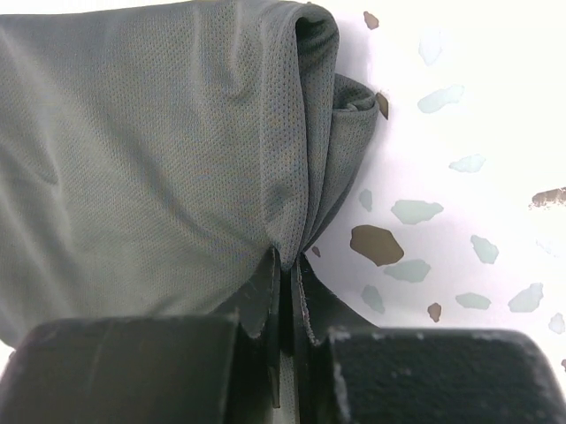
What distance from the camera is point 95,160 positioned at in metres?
0.16

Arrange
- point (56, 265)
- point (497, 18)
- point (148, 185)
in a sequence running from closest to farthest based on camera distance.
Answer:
point (497, 18)
point (148, 185)
point (56, 265)

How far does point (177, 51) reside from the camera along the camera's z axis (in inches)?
5.27

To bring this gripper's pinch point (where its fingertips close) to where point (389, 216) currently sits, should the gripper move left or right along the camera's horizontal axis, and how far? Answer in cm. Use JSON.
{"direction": "right", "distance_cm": 3.9}

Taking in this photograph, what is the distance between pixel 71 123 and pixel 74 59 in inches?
1.10

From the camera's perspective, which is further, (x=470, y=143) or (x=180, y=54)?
(x=180, y=54)

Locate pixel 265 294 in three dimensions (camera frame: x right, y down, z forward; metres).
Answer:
(-0.007, 0.021, 0.094)

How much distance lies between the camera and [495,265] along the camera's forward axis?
122 mm

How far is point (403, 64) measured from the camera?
111mm

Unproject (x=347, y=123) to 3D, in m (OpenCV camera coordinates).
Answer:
(0.020, -0.033, 0.120)

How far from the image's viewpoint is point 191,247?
0.16 metres

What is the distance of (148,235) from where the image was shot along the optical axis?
6.43 inches

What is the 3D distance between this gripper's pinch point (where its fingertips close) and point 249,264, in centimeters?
1.9

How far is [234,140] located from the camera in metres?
0.14

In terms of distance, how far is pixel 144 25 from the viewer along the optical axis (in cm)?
13.4

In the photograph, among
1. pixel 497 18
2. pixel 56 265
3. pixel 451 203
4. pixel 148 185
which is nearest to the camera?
pixel 497 18

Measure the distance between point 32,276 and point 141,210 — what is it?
94 millimetres

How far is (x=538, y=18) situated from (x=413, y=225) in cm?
7.1

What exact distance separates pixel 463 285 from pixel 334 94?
85 millimetres

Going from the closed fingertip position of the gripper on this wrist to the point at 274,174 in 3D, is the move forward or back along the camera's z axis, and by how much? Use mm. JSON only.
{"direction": "back", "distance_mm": 25}

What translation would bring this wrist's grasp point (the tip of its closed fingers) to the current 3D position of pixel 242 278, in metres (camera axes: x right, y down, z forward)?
(-0.021, 0.011, 0.013)

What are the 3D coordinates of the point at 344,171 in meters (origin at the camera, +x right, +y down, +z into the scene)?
(0.020, -0.017, 0.128)

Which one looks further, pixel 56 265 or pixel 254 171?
pixel 56 265

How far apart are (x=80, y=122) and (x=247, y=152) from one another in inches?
3.15

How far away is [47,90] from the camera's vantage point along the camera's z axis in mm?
156
